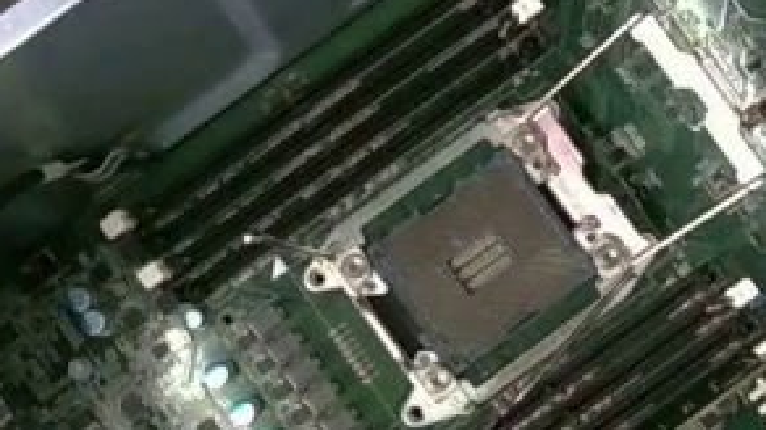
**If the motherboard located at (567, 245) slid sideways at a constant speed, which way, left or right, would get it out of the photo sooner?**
right

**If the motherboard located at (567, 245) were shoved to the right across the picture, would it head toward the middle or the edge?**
the edge

